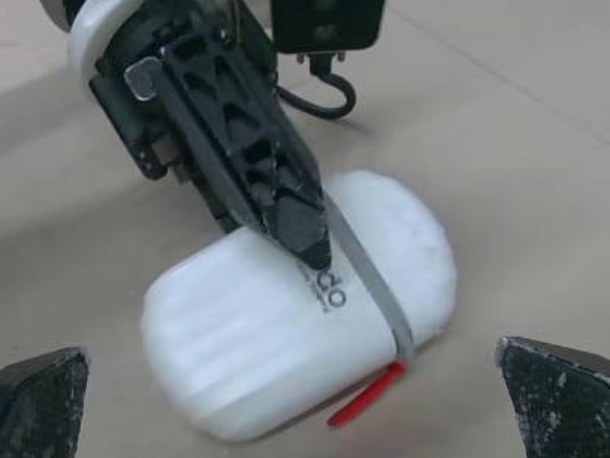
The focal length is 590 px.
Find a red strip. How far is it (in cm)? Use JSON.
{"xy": [396, 368], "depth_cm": 19.1}
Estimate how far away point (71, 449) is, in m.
0.092
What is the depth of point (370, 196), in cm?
19.2
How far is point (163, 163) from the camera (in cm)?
19.9
